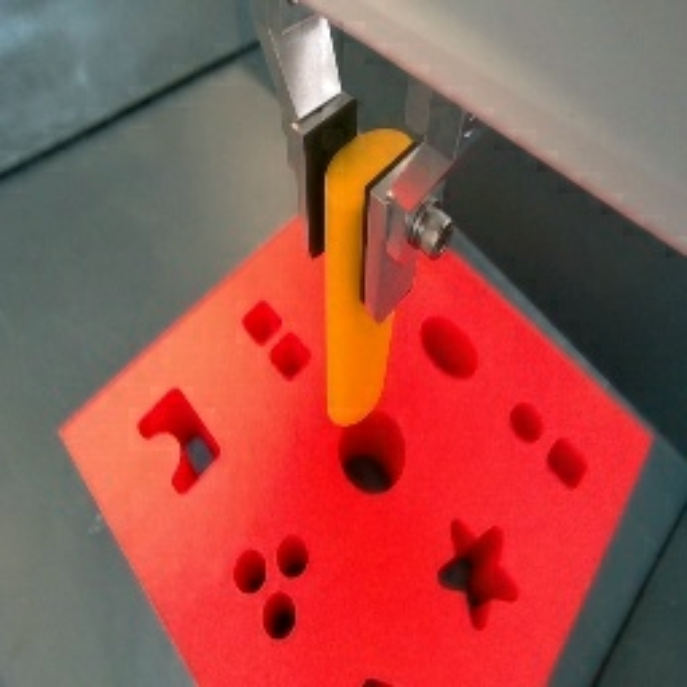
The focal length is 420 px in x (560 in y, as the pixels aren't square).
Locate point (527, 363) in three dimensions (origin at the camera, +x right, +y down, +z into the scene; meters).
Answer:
(0.114, 0.009, 0.247)

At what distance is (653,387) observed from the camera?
0.281 metres

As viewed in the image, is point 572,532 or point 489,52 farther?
point 572,532

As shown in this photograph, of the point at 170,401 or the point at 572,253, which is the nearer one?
the point at 170,401

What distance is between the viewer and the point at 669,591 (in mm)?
234

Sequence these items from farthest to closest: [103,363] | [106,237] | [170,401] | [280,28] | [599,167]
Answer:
[106,237], [103,363], [170,401], [280,28], [599,167]

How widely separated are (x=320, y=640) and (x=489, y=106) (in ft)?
0.576

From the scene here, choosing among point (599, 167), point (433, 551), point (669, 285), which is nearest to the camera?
point (599, 167)

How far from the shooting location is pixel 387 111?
371 mm

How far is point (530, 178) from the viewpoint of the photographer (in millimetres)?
299

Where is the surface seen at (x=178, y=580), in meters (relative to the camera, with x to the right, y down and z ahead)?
(-0.072, 0.082, 0.191)

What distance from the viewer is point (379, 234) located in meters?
0.123

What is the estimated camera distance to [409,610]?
0.191 m

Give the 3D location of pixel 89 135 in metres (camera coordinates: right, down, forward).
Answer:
(-0.231, -0.147, 0.390)

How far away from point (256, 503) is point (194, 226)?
208 mm

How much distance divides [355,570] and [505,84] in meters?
0.173

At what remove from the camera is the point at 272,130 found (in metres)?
0.403

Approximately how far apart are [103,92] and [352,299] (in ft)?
1.198

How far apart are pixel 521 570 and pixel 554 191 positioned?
0.195 meters

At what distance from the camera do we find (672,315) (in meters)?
0.261

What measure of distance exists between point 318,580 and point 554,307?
0.236 metres

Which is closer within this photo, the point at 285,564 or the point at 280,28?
the point at 280,28

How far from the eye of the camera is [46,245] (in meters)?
0.334
